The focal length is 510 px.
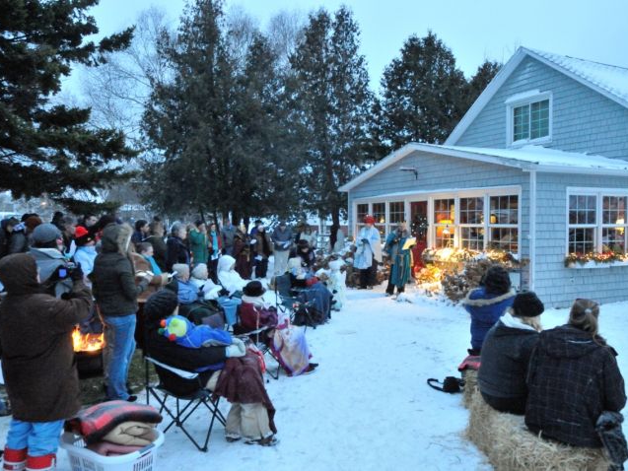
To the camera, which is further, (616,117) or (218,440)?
(616,117)

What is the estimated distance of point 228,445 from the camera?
3941 millimetres

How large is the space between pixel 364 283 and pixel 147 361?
28.3 ft

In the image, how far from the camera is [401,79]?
2418cm

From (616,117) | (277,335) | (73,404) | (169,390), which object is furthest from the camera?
(616,117)

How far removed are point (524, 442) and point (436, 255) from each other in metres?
8.69

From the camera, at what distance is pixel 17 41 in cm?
858

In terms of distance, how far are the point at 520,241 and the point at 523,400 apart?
6.74 m

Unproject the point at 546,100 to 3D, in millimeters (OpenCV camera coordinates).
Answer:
(6219, -3628, 13694)

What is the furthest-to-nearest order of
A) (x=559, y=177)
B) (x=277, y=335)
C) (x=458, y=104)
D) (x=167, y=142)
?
1. (x=458, y=104)
2. (x=167, y=142)
3. (x=559, y=177)
4. (x=277, y=335)

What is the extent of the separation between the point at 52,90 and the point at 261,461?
8.11 metres

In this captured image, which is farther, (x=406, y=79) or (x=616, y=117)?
(x=406, y=79)

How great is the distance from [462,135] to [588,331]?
1417cm

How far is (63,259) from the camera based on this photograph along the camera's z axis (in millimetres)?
4149

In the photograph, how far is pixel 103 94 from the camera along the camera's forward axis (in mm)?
23107

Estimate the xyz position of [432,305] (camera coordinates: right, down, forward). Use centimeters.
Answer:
(231, 138, 995)

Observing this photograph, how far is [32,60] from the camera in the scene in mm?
8215

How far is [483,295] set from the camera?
4952 millimetres

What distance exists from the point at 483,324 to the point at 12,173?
796 cm

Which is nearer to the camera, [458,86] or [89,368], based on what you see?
[89,368]

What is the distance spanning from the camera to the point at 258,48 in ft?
63.3

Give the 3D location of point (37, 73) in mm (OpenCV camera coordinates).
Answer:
(-4716, -2771, 8510)

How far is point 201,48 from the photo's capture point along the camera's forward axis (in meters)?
18.1
